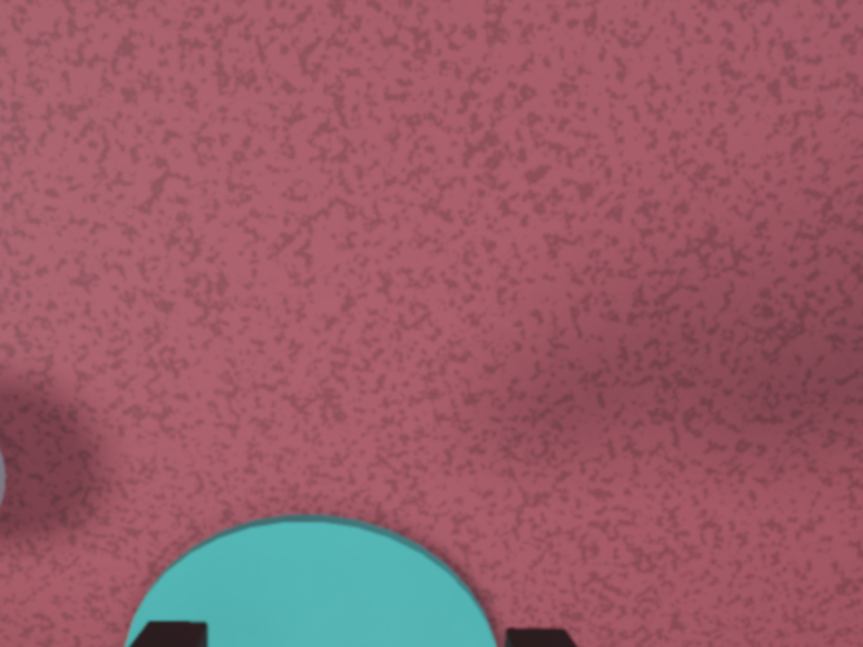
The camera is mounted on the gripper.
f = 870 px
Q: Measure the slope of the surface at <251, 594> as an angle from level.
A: Around 0 deg
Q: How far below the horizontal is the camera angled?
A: Around 73 deg
